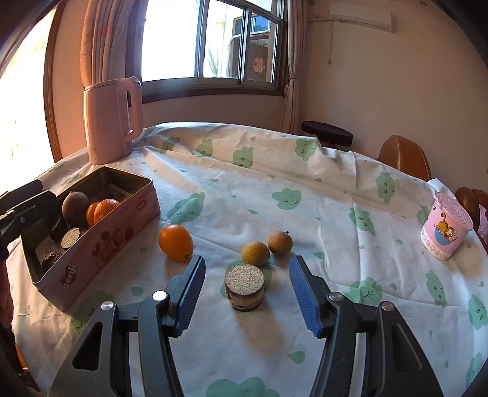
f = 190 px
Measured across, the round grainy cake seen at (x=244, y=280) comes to 2.9 centimeters.
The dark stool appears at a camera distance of 165.5 centimeters.
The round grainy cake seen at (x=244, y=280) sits 13.9 centimeters from the camera.
